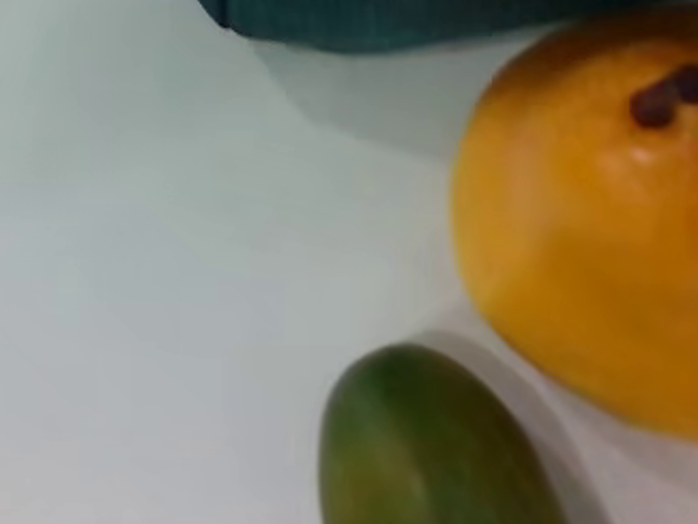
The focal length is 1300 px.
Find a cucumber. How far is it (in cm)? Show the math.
Position in the image: (443, 522)
Edge pixels: (321, 483), (548, 483)
Apparent size = 548 - 321 = 227 px
Real size ≈ 3.7 cm
Distance from the camera = focal length * real size / apparent size = 1300 * 3.7 / 227 = 21.2 cm
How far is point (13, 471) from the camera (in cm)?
26.8
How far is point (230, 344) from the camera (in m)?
0.258
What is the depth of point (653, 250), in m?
0.182
